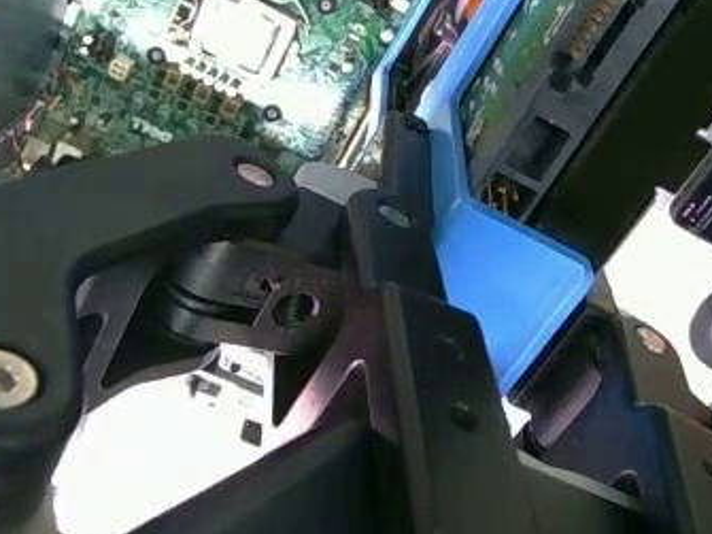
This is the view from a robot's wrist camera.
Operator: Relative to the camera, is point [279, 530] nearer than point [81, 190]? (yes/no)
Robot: yes
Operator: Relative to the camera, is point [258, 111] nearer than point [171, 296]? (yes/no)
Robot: no
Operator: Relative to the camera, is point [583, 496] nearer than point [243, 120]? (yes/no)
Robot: yes
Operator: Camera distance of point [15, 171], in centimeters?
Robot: 52.3
